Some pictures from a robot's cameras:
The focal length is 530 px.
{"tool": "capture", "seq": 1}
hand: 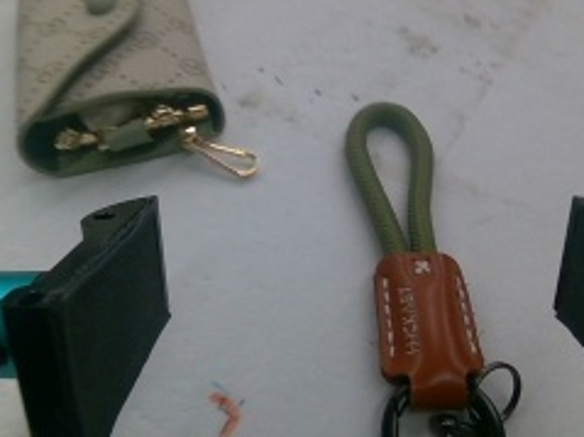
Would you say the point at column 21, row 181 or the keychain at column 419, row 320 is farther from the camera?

the point at column 21, row 181

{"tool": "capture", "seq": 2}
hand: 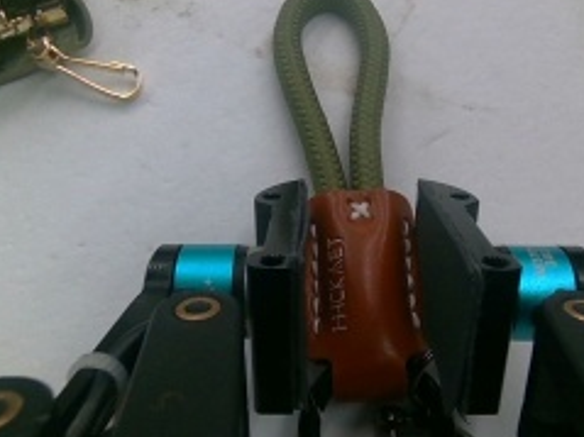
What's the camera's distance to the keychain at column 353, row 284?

0.089 m

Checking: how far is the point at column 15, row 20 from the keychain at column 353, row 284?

0.099 m

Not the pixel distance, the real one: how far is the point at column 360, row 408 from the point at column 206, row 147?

0.069 m

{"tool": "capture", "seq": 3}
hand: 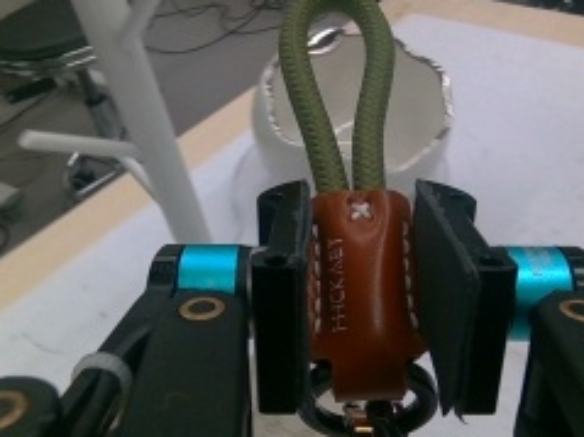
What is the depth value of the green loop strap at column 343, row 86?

0.392 m

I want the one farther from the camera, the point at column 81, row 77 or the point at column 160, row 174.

the point at column 81, row 77

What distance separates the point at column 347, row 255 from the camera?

0.110 m

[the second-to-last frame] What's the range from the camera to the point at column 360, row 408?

0.087 m

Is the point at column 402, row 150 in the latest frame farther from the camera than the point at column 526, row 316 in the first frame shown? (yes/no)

yes

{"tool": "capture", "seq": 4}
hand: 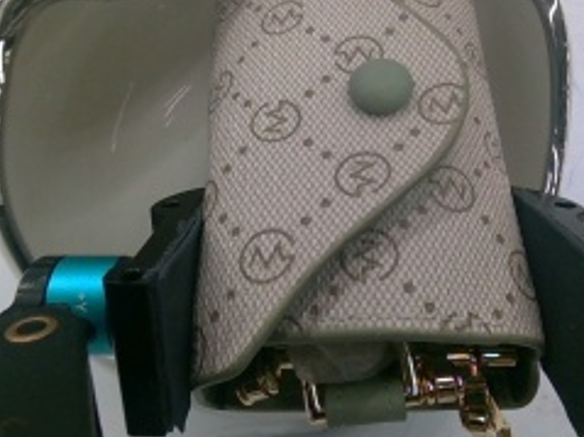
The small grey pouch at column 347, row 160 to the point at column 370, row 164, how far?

0.003 m

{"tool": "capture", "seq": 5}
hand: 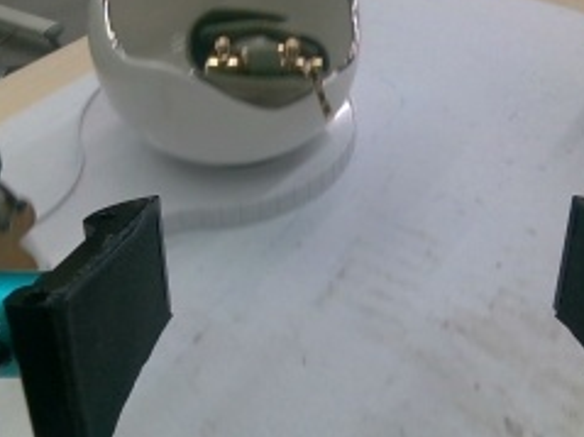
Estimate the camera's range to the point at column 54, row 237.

0.259 m

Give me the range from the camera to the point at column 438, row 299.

0.247 m

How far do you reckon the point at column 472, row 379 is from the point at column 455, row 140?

0.160 m

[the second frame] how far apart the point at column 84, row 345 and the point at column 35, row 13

0.078 m

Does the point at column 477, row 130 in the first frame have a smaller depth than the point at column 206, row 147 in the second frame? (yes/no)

no

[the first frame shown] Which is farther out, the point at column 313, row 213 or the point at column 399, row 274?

the point at column 313, row 213

